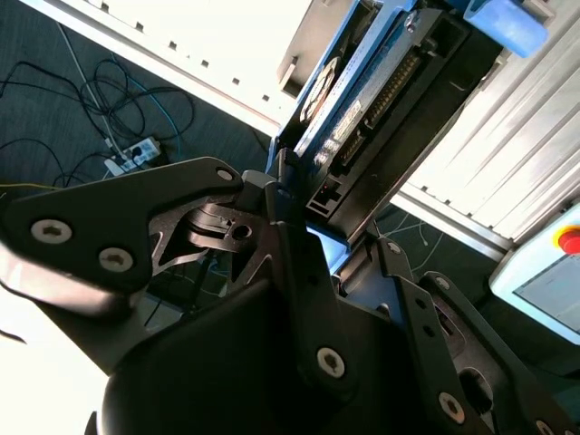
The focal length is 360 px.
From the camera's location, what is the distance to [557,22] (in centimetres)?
36.7

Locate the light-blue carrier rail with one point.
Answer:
[507,22]

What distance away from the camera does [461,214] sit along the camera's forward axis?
0.50m

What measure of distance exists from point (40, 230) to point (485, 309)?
1975 millimetres

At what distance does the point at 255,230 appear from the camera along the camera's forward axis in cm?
12.0

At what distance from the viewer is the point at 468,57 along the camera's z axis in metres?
0.11

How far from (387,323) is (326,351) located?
0.03 meters

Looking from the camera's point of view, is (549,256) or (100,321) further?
(549,256)

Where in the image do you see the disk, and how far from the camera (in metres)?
(358, 103), 0.127 metres

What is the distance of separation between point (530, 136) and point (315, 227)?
42.1 cm

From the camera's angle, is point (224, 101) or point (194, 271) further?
point (194, 271)

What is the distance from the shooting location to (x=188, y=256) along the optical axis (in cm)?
11.8

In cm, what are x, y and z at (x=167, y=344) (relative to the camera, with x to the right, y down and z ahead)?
(-2.1, 2.2, 6.1)

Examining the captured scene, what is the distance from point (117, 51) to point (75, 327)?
17.13 inches

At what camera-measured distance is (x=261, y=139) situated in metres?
1.34

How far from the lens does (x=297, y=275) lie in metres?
0.08

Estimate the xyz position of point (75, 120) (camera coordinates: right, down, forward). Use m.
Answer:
(-0.797, -0.358, 1.331)

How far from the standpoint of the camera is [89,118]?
1326mm

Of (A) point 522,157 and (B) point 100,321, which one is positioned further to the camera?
(A) point 522,157
